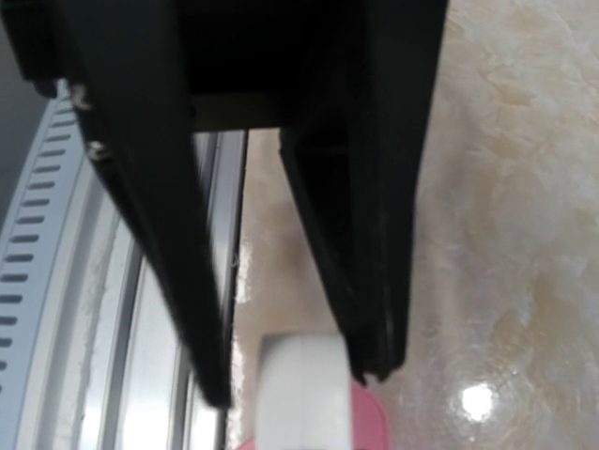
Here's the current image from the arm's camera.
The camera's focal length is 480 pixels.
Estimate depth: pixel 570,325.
17.6 cm.
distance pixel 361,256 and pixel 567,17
27.5 cm.
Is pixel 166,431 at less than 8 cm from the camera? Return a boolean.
False
